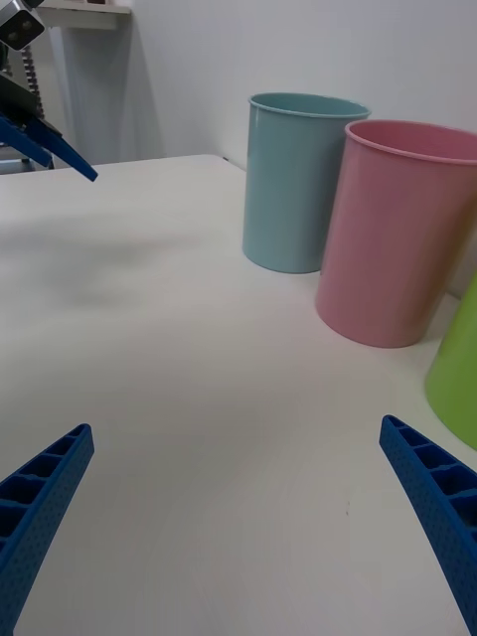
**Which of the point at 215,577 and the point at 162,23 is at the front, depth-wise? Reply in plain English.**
That would be the point at 215,577.

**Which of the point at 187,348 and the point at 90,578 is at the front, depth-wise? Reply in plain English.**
That would be the point at 90,578.

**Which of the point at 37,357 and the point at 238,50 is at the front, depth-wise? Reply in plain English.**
That would be the point at 37,357.

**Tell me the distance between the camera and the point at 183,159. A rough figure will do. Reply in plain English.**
The depth is 101 cm.

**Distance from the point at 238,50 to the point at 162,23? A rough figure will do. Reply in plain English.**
The distance is about 43 cm.

